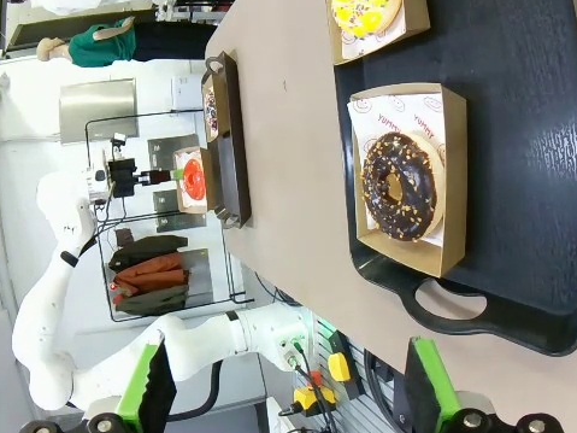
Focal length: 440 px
Please determine whether the point at (248, 380) is closer to the camera than the point at (153, 24).
No.
What's the camera depth reading for the point at (512, 290)? Reply in plain English.
Looks like 0.29 meters.
Are the camera and the point at (518, 81) separated by more than 0.5 meters?
No.
Give me the range from the camera to the point at (178, 109). Reply in plain English.
The camera is 4.34 meters from the point at (178, 109).
Distance of the point at (137, 157) from the lens? Reply in plain English.
It's about 4.24 meters away.
